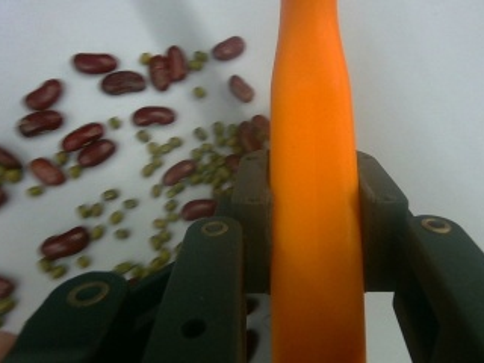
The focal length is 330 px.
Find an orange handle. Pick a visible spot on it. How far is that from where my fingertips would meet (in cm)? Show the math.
Where the fingertips would meet: at (306, 200), depth ~ 11.2 cm
Orange handle: at (315, 268), depth ~ 6.9 cm
Forward = object depth - fingertip depth = 6.9 - 11.2 = -4.3 cm
Right of the fingertips ~ -0.2 cm
Down from the fingertips ~ 1.2 cm
Distance = sqrt(forward**2 + right**2 + down**2) = sqrt((-4.3)**2 + (-0.2)**2 + 1.2**2) = 4.5 cm
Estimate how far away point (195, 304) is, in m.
0.05
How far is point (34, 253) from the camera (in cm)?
11.6
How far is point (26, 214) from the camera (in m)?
0.12
